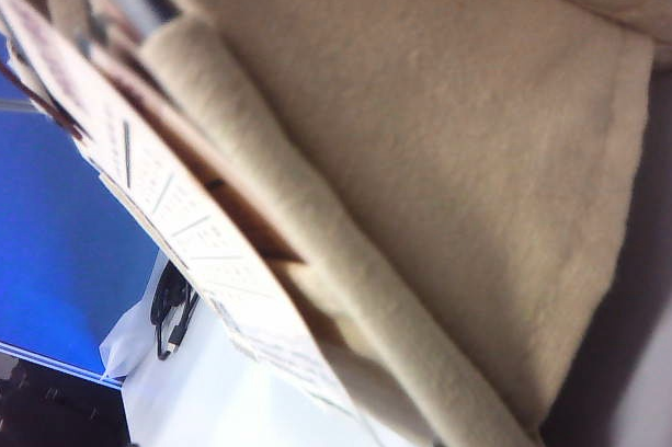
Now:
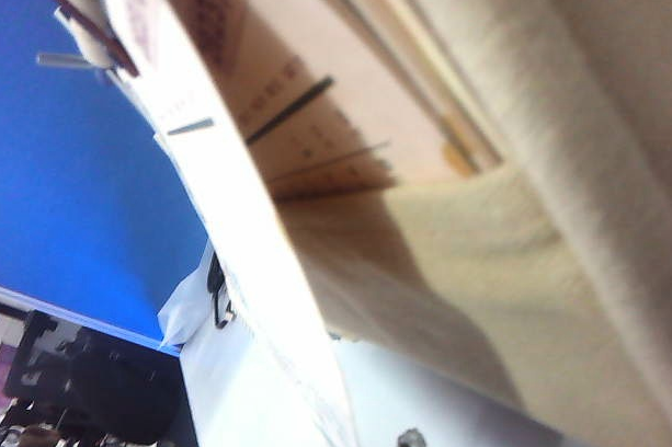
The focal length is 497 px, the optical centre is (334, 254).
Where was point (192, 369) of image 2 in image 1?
[133, 401]
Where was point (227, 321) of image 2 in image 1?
[170, 352]
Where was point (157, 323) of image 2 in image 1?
[98, 356]
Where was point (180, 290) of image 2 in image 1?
[122, 323]
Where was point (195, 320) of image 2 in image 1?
[138, 352]
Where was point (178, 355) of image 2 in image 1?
[119, 388]
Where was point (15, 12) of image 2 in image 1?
out of view
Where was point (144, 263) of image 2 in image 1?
[86, 295]
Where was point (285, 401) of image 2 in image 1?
[224, 422]
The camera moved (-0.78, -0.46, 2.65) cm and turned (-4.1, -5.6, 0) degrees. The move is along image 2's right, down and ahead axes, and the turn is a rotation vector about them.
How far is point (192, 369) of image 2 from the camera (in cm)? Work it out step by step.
Match in image 1: (133, 401)
Lens distortion: small
With the camera's turn undone = (133, 401) rotated by (4.1, 5.6, 0) degrees = (191, 359)
Parallax in y = 359 - 369 = -10 px
Pixels from centre = 359 - 254 = 105 px
Depth = (focal length * move down - pixels from centre * move ahead) / parallax = (497 * (-0.46) - 105 * 2.65) / (-10) = (-228.62 - 278.25) / (-10) = -506.87 / (-10) = 50.7 cm
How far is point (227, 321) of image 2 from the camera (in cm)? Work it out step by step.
Match in image 1: (170, 352)
Lens distortion: small
With the camera's turn undone = (170, 352) rotated by (4.1, 5.6, 0) degrees = (224, 313)
Parallax in y = 313 - 321 = -8 px, too small to triangulate
Depth by eye ≈ 45.3 cm
